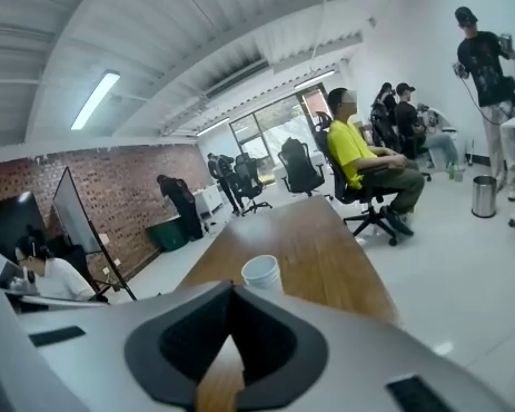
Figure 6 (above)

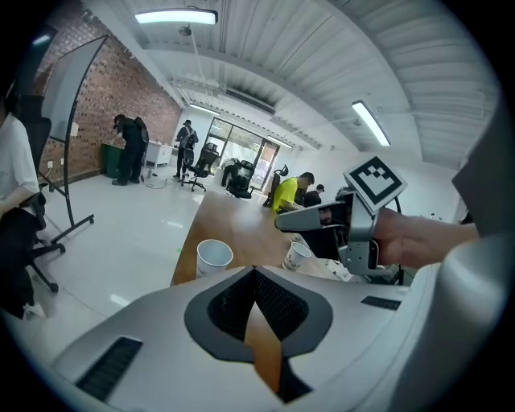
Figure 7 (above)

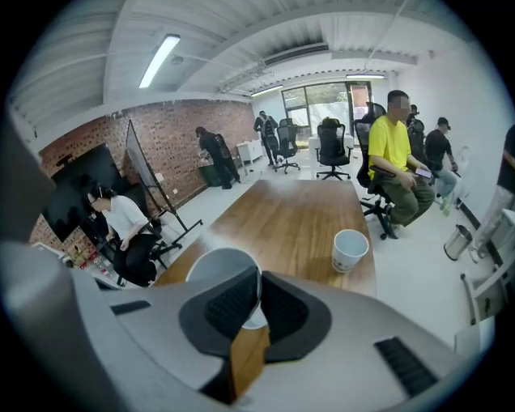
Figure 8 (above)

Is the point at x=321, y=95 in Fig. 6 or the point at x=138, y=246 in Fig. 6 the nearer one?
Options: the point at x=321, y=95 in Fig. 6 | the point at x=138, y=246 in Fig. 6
the point at x=138, y=246 in Fig. 6
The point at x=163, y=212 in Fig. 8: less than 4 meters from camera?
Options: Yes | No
Yes
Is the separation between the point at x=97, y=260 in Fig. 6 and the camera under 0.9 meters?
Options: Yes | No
No
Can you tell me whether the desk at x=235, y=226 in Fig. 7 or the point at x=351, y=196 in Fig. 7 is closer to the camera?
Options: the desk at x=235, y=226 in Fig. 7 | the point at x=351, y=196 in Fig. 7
the point at x=351, y=196 in Fig. 7
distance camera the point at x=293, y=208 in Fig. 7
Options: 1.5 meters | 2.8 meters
1.5 meters
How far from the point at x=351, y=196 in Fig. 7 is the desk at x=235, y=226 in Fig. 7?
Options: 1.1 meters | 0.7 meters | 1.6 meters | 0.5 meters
0.5 meters
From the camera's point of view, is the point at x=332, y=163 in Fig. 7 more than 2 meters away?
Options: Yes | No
Yes
